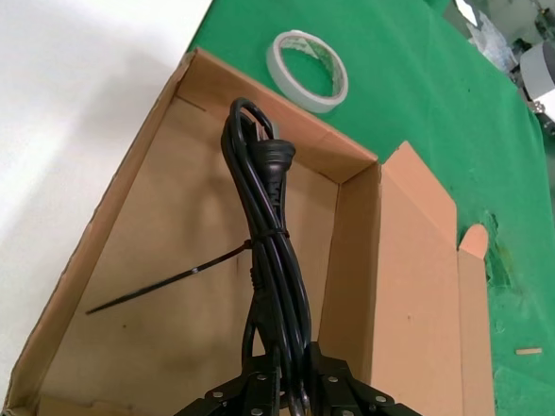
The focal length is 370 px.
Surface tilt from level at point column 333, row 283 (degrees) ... 82 degrees
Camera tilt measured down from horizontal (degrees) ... 52 degrees
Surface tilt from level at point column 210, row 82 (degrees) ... 89 degrees
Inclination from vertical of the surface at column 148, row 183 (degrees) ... 89 degrees
